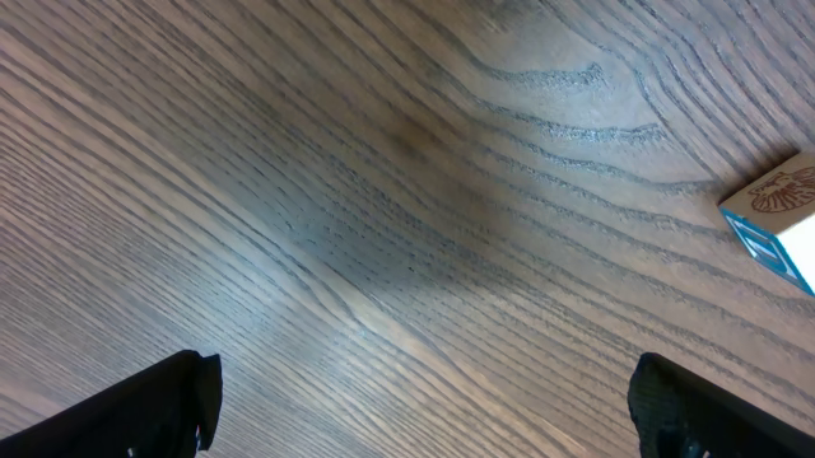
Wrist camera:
the blue-edged cube @ (x=768, y=211) forward separation from the jaw tips along the tool axis (centimeters):
5
TCP vertical move in camera frame for the blue-edged cube @ (x=768, y=211):
up
sideways move to the blue-edged cube @ (x=768, y=211) (centimeters):
right 11
